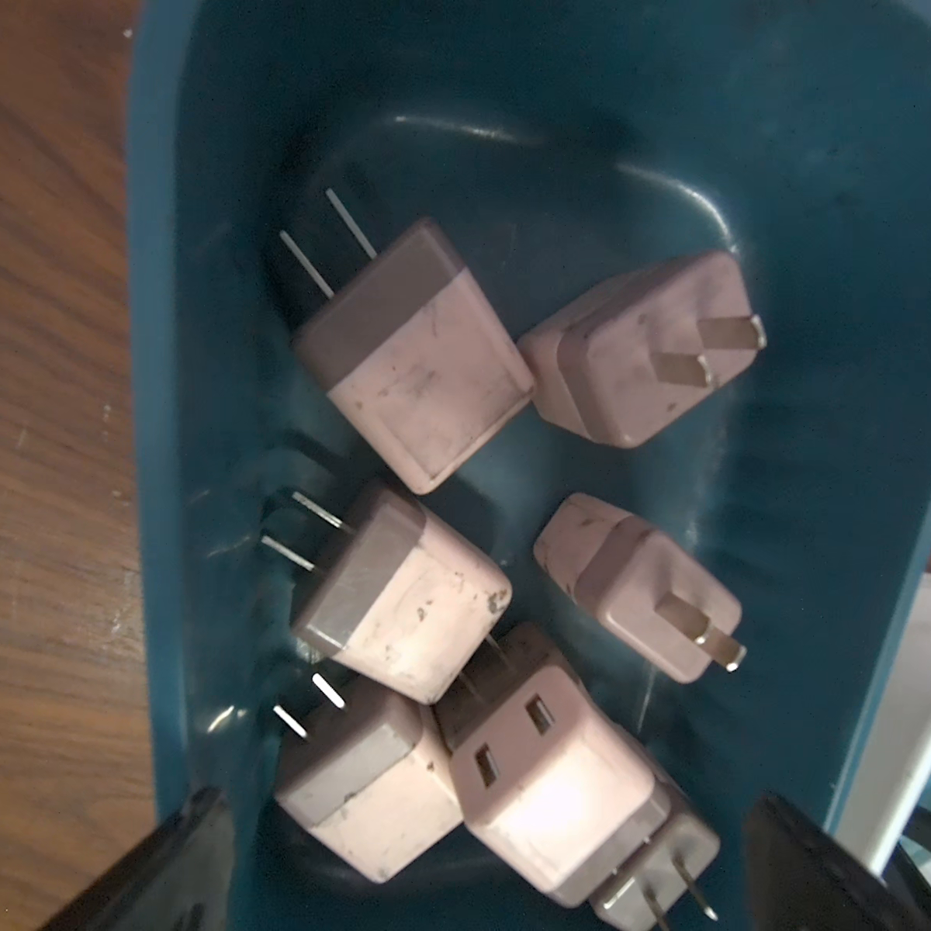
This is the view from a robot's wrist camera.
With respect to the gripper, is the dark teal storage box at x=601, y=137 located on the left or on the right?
right
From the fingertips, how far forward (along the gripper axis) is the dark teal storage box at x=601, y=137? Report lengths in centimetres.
9.4
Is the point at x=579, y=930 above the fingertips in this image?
no
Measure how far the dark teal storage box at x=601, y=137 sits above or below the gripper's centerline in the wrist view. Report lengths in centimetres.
10.1 up
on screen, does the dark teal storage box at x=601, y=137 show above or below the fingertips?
above
